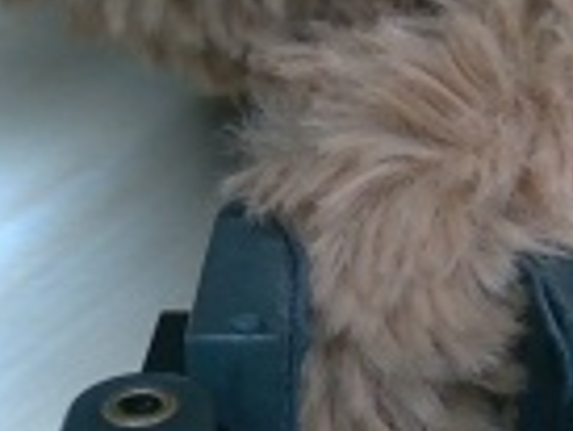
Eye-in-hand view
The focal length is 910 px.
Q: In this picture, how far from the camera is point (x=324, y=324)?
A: about 9.2 cm
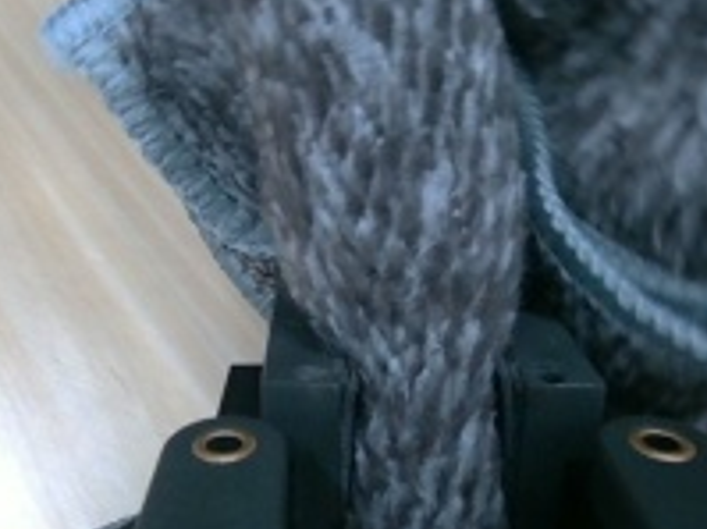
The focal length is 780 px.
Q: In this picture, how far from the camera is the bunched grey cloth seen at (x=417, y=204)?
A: about 7.8 cm
